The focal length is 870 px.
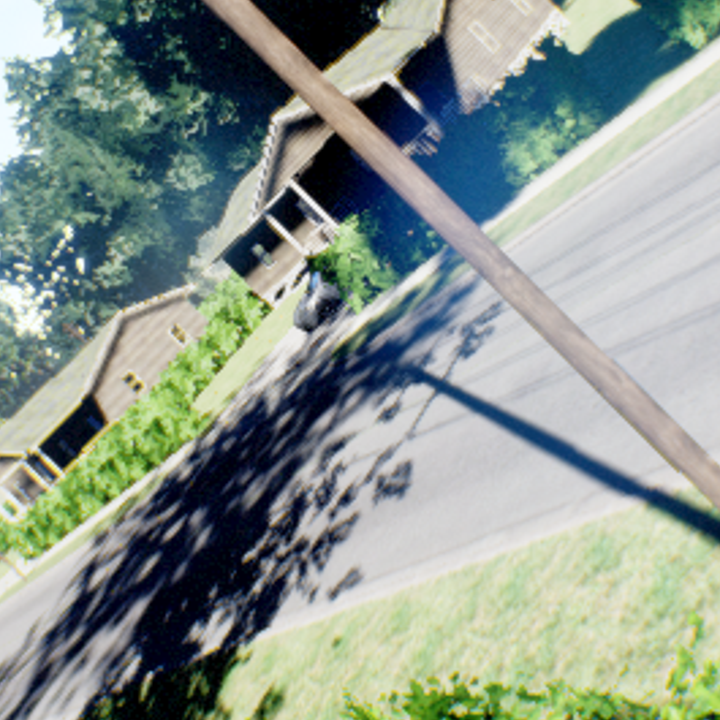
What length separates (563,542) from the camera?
795 centimetres

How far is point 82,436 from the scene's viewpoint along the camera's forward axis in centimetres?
5833

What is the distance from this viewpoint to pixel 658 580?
662 centimetres

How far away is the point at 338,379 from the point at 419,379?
5.71 metres

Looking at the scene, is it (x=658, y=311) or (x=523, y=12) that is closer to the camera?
(x=658, y=311)

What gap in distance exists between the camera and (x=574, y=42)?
115ft

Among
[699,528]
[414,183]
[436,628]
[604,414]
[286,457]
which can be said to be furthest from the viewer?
[286,457]

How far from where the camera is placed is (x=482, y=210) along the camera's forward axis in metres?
22.4

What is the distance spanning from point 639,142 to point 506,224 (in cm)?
407

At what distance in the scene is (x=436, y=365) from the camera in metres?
15.5

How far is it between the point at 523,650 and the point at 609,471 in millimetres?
1945

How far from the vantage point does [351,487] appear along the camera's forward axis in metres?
14.1

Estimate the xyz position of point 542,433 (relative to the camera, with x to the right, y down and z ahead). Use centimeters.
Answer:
(199, 72, 1013)

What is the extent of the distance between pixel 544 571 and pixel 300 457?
10791 millimetres

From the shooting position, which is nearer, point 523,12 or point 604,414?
point 604,414

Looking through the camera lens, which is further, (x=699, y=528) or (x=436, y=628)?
(x=436, y=628)

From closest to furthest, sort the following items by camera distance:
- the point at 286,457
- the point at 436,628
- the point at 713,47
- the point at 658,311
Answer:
the point at 436,628 → the point at 658,311 → the point at 713,47 → the point at 286,457

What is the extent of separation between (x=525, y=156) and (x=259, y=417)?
10936mm

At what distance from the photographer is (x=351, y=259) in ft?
84.8

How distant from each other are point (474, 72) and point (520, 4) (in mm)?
10041

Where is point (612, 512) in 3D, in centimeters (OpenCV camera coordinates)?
(206, 117, 768)

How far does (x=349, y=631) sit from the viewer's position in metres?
10.1

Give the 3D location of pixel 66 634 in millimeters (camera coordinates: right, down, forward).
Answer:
(-7753, 6915, 24069)
